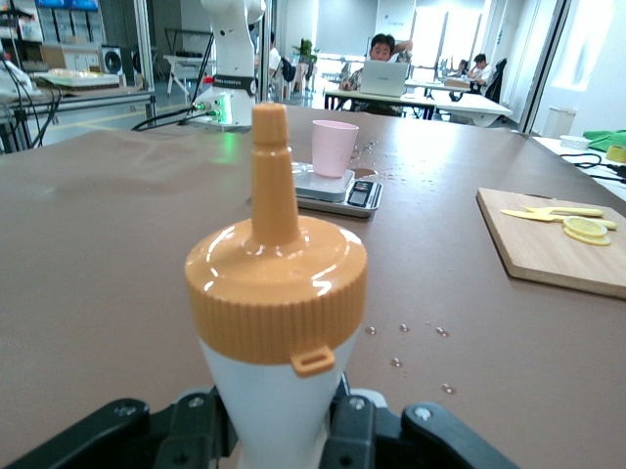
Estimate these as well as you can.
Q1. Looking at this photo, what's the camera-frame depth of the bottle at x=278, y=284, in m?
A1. 0.086

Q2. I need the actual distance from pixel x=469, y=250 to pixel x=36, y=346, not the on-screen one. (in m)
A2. 0.486

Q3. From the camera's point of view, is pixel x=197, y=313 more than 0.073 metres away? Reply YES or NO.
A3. YES

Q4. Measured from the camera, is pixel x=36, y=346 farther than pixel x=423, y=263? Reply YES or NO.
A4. NO

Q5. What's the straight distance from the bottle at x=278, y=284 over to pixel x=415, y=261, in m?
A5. 0.408

